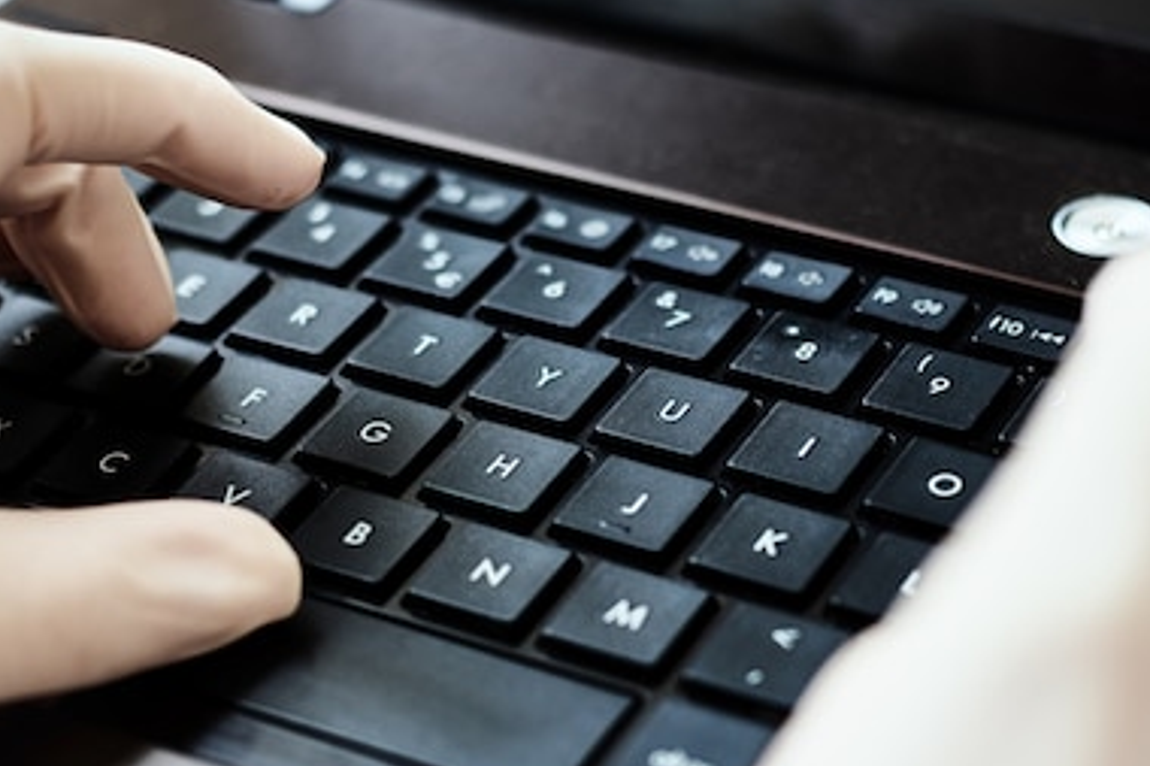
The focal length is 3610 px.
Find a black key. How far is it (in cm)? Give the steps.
Pixel: (416, 700)
Opposite edges: (183, 670), (600, 743)
Apparent size = sqrt((600 - 183)^2 + (743 - 670)^2) = 423 px
Real size: about 5.2 cm
Distance from the camera = focal length * real size / apparent size = 3610 * 5.2 / 423 = 44.4 cm
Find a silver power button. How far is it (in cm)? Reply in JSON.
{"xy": [1106, 225], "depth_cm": 51.2}
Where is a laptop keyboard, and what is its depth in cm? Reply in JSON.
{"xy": [509, 458], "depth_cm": 47.2}
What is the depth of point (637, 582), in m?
0.45
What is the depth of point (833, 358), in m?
0.48
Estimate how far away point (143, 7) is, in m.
0.59
